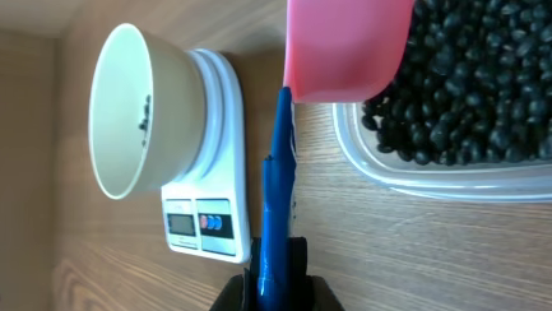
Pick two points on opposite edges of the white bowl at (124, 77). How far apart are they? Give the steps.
Physical span ≈ 13.5 cm
Edge pixels: (146, 33), (146, 189)
Apparent span = 189 - 33 = 156 px
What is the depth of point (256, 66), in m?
0.399
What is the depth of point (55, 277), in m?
0.983
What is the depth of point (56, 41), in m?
1.044
